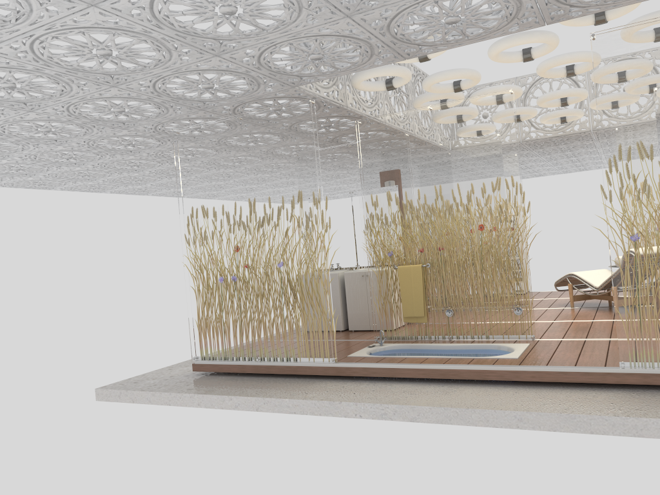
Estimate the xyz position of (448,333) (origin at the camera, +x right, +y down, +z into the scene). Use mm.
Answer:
(1313, 950, 6311)

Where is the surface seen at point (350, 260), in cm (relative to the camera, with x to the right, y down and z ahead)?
(30, 19, 820)

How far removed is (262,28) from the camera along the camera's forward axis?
13.9 ft

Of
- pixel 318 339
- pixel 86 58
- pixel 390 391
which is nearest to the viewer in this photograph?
pixel 86 58

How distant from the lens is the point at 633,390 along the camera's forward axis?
4.39m

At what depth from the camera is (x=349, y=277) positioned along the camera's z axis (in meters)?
7.62

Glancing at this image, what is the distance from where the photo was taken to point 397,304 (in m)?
6.58

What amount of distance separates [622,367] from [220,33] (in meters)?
3.98

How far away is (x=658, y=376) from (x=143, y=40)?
4.63m

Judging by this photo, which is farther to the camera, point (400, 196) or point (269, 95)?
point (400, 196)

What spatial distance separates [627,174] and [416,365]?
7.74ft

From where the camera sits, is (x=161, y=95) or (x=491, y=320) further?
(x=491, y=320)

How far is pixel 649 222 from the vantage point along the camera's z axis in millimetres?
4283

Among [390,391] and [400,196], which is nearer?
[390,391]

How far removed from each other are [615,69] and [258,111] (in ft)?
10.8

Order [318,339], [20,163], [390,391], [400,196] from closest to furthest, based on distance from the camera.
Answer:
1. [390,391]
2. [318,339]
3. [400,196]
4. [20,163]

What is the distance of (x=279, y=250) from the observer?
229 inches

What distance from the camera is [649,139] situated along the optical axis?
4263 millimetres

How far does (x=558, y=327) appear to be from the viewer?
6576mm

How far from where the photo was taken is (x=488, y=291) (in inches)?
240

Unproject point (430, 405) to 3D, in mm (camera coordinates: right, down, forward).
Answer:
(780, 1232, 4451)

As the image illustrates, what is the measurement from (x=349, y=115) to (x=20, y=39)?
4.01m

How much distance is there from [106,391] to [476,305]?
4071 mm
